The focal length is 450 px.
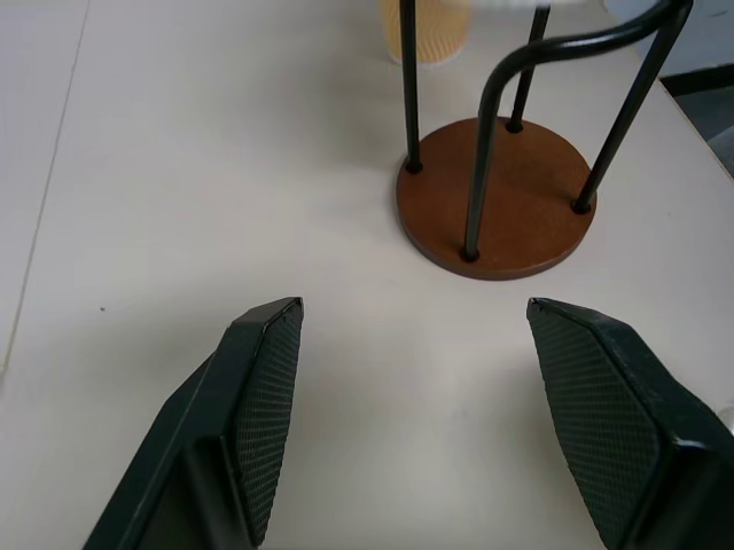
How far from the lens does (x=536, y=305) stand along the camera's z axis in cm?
9.8

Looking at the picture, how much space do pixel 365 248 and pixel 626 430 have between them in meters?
0.189

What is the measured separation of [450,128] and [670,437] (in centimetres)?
23.6

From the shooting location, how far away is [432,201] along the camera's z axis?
24.5 cm

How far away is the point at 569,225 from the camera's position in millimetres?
230

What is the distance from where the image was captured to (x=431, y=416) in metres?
0.199

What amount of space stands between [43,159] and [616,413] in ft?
1.204

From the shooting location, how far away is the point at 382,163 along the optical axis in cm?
27.0

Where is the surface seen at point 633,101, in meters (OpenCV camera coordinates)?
(0.098, -0.065, 0.164)

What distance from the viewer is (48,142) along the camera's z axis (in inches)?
12.29

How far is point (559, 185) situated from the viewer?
24.0 cm

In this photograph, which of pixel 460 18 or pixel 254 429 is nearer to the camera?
pixel 254 429

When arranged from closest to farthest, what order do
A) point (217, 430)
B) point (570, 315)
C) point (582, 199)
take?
point (217, 430) → point (570, 315) → point (582, 199)

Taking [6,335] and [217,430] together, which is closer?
[217,430]

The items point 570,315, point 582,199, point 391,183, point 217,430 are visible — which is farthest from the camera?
point 391,183

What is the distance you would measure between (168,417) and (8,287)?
27.0 centimetres

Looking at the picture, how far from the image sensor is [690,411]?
0.061 meters

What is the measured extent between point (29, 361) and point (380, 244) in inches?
7.82

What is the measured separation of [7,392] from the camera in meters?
0.232

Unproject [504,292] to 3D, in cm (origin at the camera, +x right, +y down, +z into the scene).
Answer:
(6.9, 0.8, 22.8)

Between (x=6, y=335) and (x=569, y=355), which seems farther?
(x=6, y=335)

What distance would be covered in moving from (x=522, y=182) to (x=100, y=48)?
0.343 meters

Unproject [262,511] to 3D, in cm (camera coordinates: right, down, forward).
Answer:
(-1.7, 3.8, 7.2)
